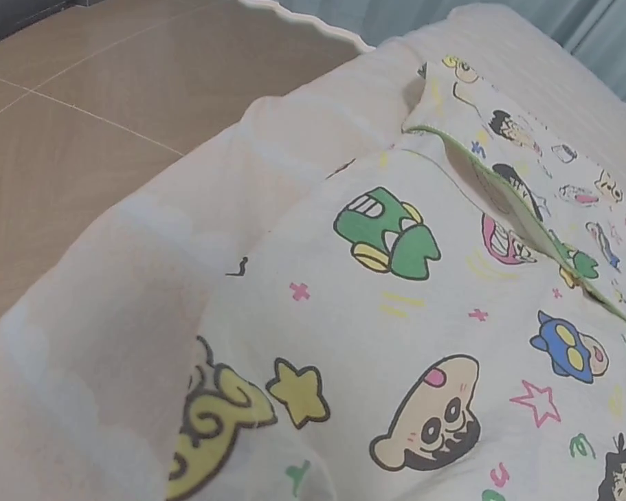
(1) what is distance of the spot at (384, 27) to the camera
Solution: 1370 mm
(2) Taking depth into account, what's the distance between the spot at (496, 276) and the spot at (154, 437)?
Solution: 164 mm
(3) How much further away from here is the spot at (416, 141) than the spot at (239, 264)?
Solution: 78 mm
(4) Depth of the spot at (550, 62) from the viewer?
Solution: 702 mm
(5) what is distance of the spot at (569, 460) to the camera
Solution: 126 mm
